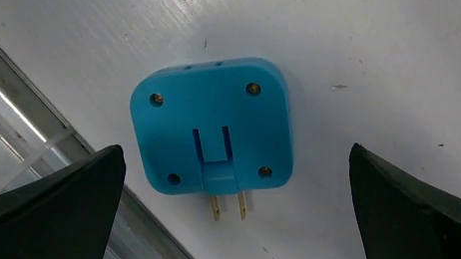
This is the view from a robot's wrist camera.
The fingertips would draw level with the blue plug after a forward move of 1.6 centimetres.
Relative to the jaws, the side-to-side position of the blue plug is 1.0 centimetres left.
